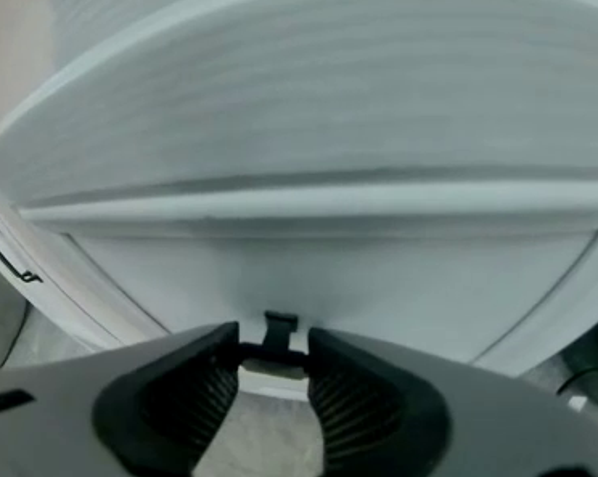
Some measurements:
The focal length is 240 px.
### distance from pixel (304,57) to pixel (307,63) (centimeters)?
Roughly 0.2 centimeters in a straight line.

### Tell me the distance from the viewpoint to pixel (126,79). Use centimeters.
It's roughly 6.3 centimeters from the lens.

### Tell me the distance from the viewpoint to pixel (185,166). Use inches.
Maybe 3.5 inches.

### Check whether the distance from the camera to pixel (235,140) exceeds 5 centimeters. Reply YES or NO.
YES

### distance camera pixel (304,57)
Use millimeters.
Close to 55 millimeters.

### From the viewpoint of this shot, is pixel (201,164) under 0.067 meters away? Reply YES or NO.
NO

